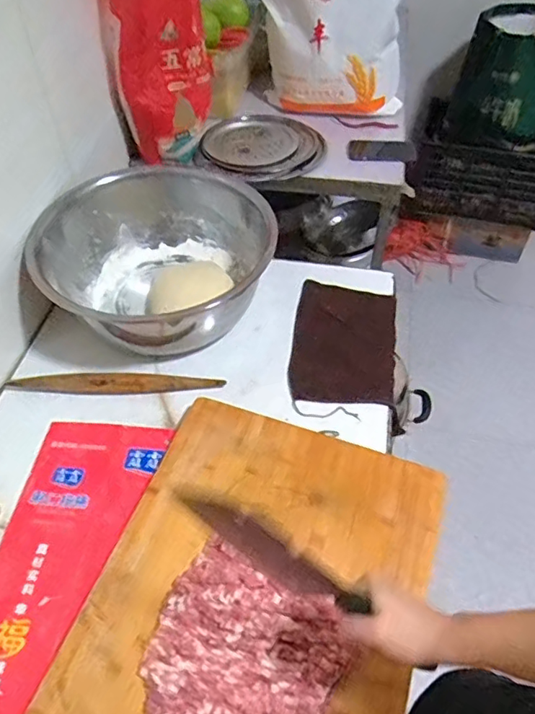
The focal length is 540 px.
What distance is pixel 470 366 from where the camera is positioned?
6.162ft

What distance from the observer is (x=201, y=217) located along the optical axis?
3.461 ft

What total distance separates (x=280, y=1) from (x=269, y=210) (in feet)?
2.143

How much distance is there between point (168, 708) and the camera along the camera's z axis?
0.552 meters

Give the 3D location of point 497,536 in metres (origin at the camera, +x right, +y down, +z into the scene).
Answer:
(0.580, 0.452, 1.363)

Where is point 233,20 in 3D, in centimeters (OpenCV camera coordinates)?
(-8.3, -83.6, 134.2)

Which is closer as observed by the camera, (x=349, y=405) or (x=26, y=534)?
(x=26, y=534)

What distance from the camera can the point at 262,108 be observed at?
1495 millimetres

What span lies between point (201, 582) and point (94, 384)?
36.2cm

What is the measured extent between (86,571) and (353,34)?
1.229 m

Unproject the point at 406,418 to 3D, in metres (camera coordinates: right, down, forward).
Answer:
(0.371, 0.165, 1.445)

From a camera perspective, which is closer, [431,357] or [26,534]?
[26,534]

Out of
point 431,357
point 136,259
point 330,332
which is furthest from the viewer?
point 431,357

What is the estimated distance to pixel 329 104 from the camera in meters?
1.325

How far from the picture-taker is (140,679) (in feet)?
1.886

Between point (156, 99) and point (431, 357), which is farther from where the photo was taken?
point (431, 357)

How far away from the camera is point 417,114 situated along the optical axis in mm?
2223

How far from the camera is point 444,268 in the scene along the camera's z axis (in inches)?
86.54

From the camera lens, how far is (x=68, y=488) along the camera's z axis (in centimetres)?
74.2

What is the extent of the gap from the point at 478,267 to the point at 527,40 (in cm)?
80.1

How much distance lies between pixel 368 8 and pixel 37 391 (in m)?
1.090

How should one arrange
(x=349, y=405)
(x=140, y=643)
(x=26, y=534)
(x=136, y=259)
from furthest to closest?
(x=136, y=259), (x=349, y=405), (x=26, y=534), (x=140, y=643)

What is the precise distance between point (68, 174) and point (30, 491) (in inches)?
28.40
